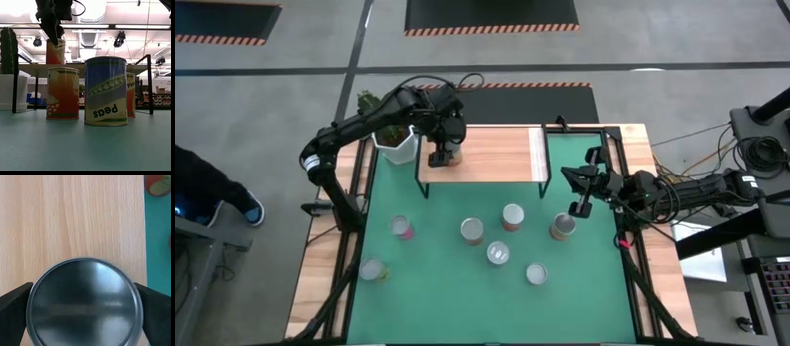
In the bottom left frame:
Q: please estimate depth for the can at (84, 302)
Measure in millimetres. Format: JSON
A: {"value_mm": 94}
